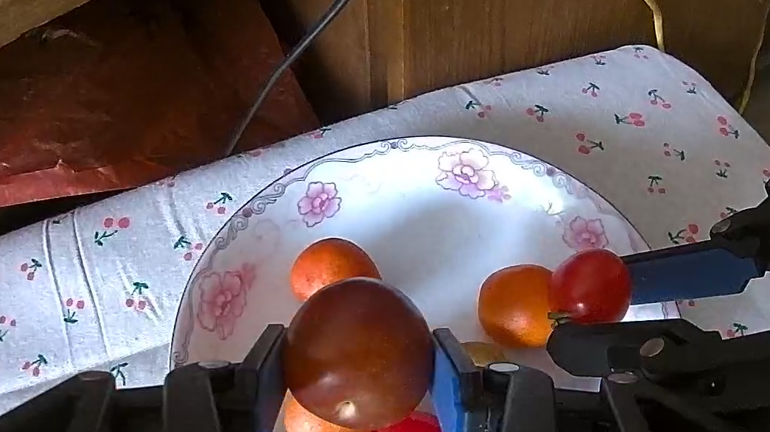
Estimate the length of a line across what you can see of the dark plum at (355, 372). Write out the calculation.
Physical size ≈ 4.1 cm
Edge pixels: (349, 428), (367, 278)
Size in pixels = √((367 − 349)² + (428 − 278)²) = 151 px
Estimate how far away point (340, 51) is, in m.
0.339
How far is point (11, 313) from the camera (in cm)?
22.1
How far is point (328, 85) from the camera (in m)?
0.378
